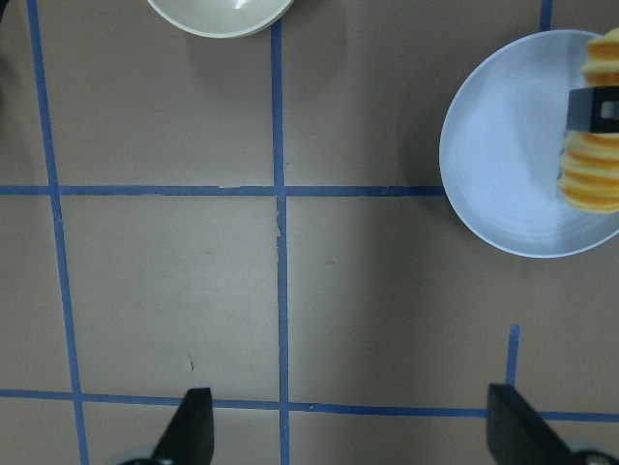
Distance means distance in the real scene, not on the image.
How far is the spot at (107, 324) located from the spot at (58, 89)?
=> Close to 9.9 inches.
How far is the spot at (271, 340) located from the spot at (77, 358)?
=> Close to 8.8 inches.
How far is the spot at (354, 437) located from the spot at (507, 227)?
=> Close to 11.1 inches.
Estimate how far from the lens the spot at (58, 89) is.
=> Close to 17.7 inches.
Depth of the spot at (77, 358) from the viewer?
=> That's 20.1 inches.
The spot at (470, 362) is how far from the camera?
=> Maybe 18.7 inches.
